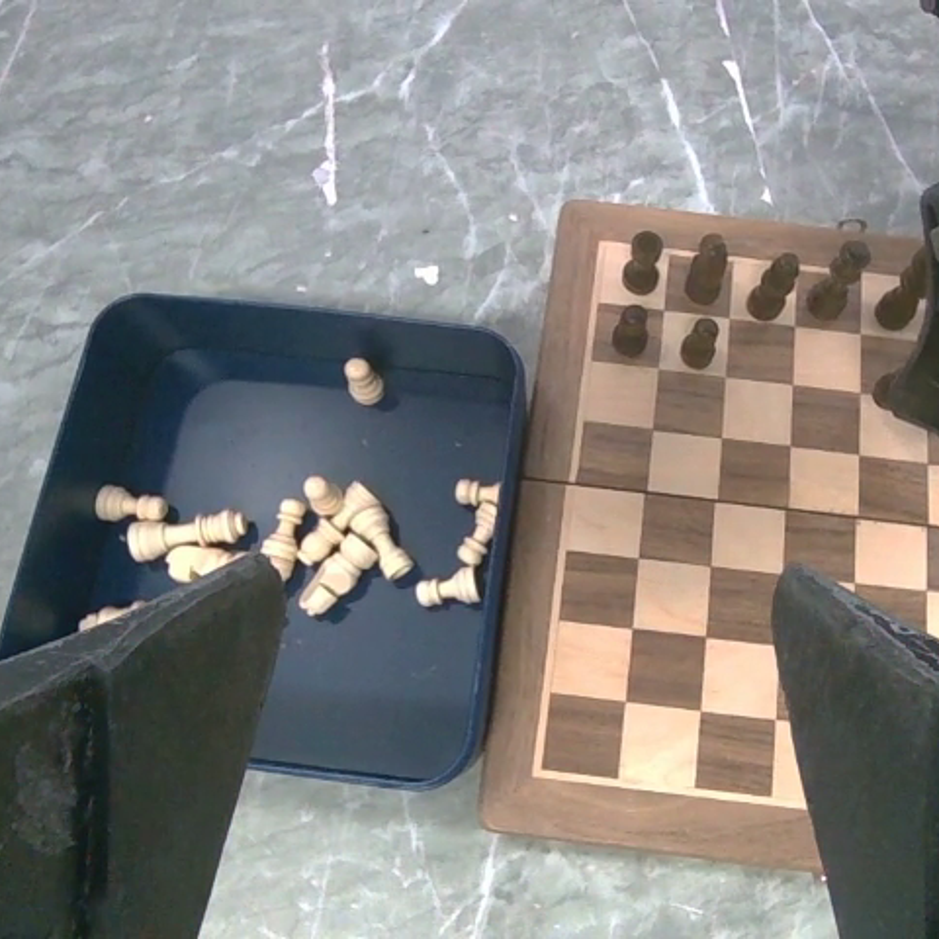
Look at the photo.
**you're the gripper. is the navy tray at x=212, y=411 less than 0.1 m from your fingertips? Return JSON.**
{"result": false}

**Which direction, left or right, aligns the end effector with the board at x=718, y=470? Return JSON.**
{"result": "right"}

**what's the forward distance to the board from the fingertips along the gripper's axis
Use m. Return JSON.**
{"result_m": 0.155}

